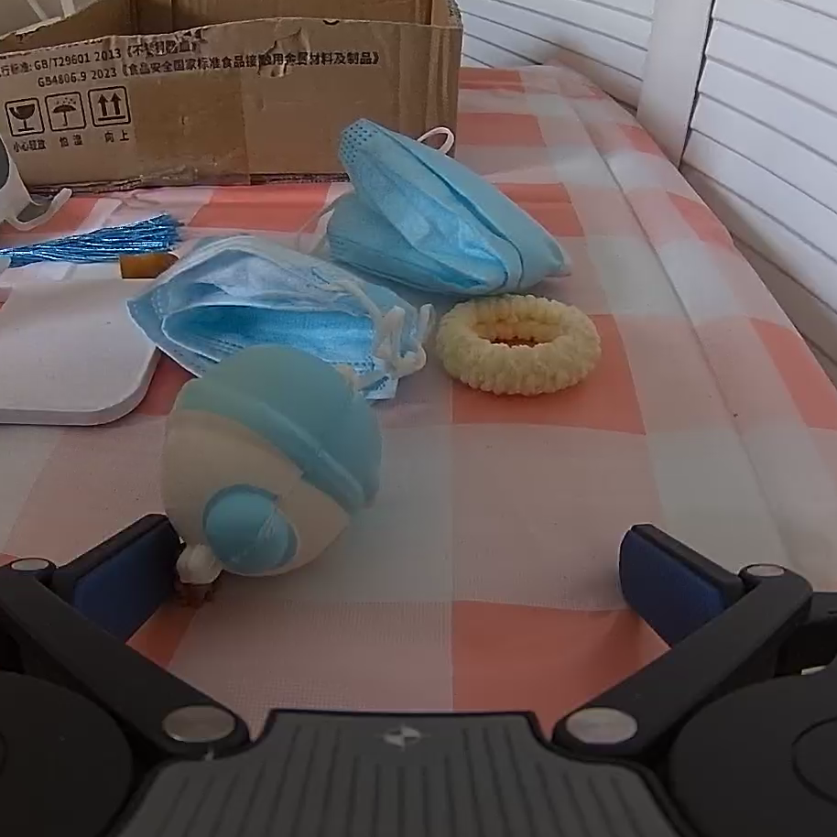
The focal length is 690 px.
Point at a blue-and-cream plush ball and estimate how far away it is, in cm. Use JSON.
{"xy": [268, 463], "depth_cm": 12.6}
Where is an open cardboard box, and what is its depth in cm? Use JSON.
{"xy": [241, 79], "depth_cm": 28.2}
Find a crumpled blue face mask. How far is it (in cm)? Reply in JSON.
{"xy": [268, 309], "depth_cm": 18.6}
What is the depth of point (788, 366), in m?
0.20
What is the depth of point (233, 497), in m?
0.12
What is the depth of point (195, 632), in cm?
13.3
